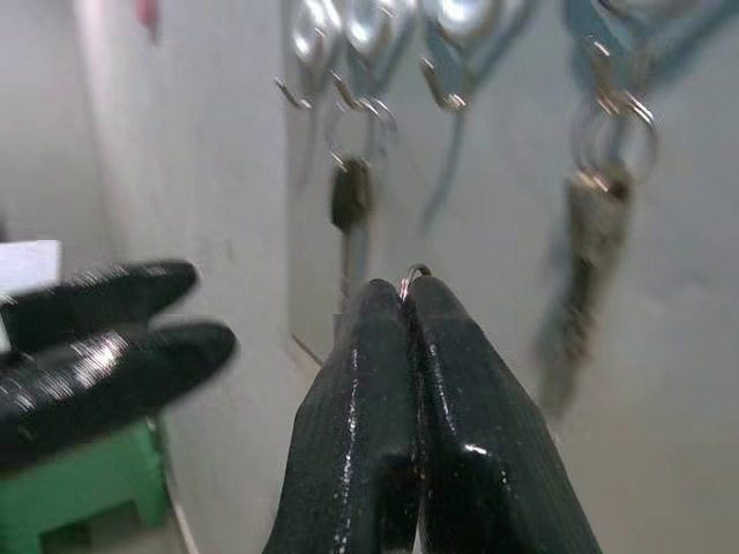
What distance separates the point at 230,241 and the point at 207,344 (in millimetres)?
353

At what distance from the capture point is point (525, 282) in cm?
15.5

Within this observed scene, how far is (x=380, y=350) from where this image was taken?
0.229ft

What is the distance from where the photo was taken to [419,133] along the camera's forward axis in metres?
0.19

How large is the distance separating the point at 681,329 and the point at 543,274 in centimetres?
4.2

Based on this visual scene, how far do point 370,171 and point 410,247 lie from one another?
46 millimetres

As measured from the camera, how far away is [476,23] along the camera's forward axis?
0.516 ft

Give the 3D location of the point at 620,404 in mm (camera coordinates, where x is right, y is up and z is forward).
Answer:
(72, -38, 133)

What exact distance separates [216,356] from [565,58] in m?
0.14

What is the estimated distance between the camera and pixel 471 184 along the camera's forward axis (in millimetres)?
170

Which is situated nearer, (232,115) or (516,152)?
(516,152)

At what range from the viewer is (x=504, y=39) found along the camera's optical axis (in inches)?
5.86

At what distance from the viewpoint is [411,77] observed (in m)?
0.19

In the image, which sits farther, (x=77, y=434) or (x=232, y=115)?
(x=232, y=115)

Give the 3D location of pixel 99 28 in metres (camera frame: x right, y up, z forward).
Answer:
(-0.562, 0.514, 1.000)

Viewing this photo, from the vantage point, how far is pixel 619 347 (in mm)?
130

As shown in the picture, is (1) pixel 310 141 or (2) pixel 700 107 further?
(1) pixel 310 141

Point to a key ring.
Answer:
(413, 274)
